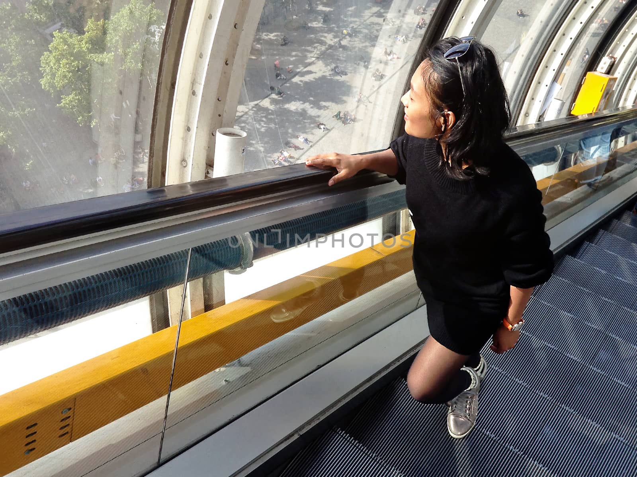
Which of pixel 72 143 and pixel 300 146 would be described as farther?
pixel 300 146

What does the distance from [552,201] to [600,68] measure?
1069cm

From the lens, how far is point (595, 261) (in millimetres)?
3826

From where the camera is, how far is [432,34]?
725 centimetres

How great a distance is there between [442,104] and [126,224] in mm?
983

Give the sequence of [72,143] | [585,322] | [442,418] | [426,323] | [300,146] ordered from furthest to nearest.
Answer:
1. [300,146]
2. [72,143]
3. [585,322]
4. [426,323]
5. [442,418]

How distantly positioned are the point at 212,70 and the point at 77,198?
164 inches

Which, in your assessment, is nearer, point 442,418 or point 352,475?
point 352,475

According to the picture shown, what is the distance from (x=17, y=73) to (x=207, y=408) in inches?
237

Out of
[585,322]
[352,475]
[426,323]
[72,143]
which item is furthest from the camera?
[72,143]

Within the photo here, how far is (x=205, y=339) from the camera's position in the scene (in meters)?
1.50

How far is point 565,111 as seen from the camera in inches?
487

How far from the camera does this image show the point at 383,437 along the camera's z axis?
199 cm

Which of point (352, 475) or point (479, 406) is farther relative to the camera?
point (479, 406)

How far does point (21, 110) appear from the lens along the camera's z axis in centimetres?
618

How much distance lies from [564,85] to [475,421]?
11.6 meters

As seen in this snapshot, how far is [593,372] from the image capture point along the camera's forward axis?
2.63 m

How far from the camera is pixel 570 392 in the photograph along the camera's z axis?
244 cm

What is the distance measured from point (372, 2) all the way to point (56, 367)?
8.15 meters

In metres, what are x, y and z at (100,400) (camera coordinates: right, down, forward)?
(-0.59, 0.44, 1.31)

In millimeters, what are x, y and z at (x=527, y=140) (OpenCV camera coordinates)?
(1194, -563, 2770)

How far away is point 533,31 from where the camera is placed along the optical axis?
9352 millimetres

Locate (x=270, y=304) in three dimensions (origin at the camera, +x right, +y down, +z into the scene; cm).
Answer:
(-16, 23, 168)
